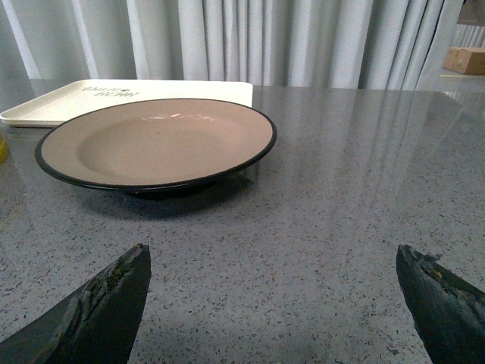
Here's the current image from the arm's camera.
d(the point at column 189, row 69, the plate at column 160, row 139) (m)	0.393
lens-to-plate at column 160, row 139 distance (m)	0.354
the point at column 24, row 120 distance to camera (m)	0.434
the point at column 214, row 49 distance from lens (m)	0.658
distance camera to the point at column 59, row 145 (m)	0.285
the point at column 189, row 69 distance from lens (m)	0.685
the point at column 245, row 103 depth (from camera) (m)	0.542
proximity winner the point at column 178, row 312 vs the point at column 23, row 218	point at column 178, row 312
